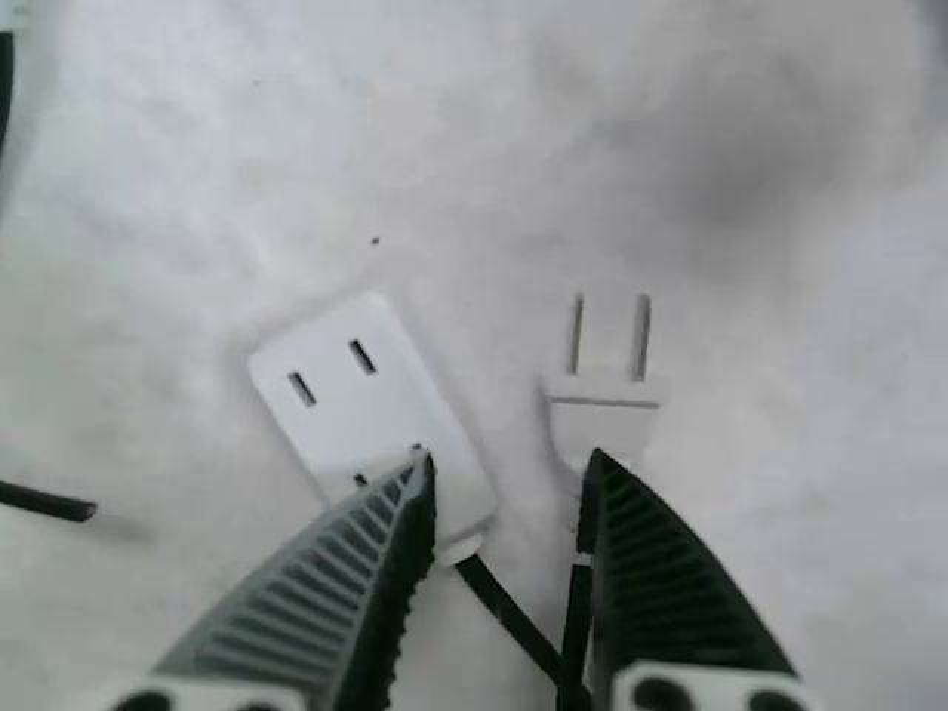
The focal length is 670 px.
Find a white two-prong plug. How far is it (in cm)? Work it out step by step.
Position in the image: (597, 411)
Edges: (547, 400), (660, 382)
Size in pixels = sqrt((660 - 547)^2 + (400 - 382)^2) = 114 px
True size: about 2.2 cm
Depth = focal length * true size / size in pixels = 670 * 2.2 / 114 = 12.9 cm
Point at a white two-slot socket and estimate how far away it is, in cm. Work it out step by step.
Position in the image: (344, 381)
Edges: (316, 479), (447, 403)
Size in pixels = sqrt((447 - 316)^2 + (479 - 403)^2) = 151 px
True size: about 3.2 cm
Depth = focal length * true size / size in pixels = 670 * 3.2 / 151 = 14.2 cm
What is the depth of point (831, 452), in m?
0.132
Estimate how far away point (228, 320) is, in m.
0.130
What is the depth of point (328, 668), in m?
0.083
